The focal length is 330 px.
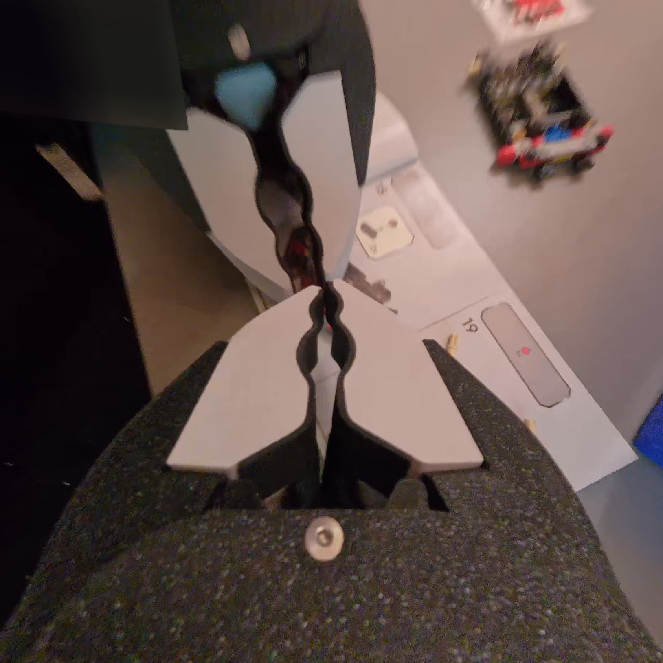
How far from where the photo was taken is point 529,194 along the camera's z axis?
0.191 m

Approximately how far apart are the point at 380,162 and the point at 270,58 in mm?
103

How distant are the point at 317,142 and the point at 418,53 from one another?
173mm

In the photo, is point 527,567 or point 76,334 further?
point 76,334

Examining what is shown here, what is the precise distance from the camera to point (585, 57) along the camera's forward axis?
0.214 metres

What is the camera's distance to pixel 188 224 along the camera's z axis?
7.81 inches

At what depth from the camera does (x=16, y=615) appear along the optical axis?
1.89 inches

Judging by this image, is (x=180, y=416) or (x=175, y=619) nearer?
(x=175, y=619)

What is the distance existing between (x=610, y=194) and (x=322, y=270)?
0.587 ft

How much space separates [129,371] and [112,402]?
21mm

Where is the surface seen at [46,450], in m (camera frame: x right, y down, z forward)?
(-0.156, 0.065, 0.184)

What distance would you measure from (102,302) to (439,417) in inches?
8.09

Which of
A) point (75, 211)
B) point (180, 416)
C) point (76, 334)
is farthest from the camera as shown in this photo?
point (75, 211)

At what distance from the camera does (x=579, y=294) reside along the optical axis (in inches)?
6.88

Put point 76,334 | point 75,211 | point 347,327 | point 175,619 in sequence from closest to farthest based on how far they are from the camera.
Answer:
1. point 175,619
2. point 347,327
3. point 76,334
4. point 75,211

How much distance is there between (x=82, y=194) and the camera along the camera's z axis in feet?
0.729

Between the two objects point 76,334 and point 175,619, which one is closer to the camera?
point 175,619

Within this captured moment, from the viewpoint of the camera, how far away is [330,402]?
166mm

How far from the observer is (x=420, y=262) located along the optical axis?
182mm

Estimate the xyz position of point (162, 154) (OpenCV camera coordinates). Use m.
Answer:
(-0.060, -0.064, 0.113)

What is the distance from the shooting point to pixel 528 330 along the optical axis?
0.171 metres

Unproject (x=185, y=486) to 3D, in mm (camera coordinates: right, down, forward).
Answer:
(-27, 28, 62)

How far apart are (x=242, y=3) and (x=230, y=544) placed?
14.2 centimetres
